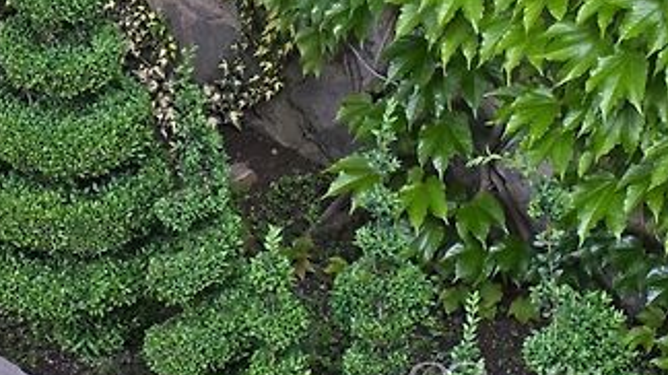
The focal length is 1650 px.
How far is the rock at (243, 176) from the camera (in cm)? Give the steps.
Opposite edges: (243, 162), (243, 193)
True size ≈ 9.9 cm
Size in pixels = 193 - 162 = 31 px
Distance = focal length · true size / size in pixels = 1650 · 9.9 / 31 = 526.9 cm
